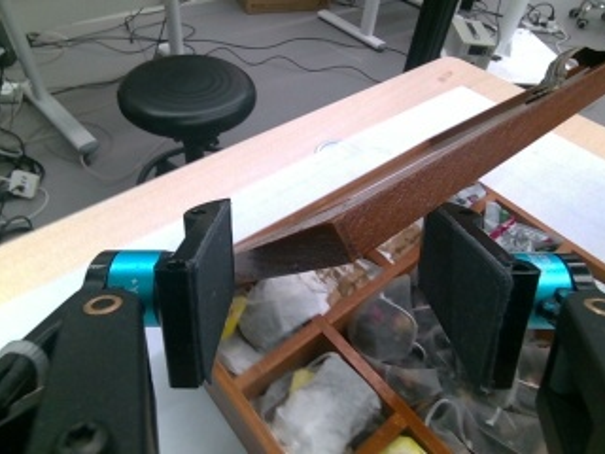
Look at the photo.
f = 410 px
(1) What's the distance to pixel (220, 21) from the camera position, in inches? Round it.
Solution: Roughly 86 in.
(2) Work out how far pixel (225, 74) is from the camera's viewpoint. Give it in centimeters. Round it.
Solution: 97 cm.
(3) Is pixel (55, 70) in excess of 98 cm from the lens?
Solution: yes
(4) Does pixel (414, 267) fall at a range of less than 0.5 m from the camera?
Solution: yes
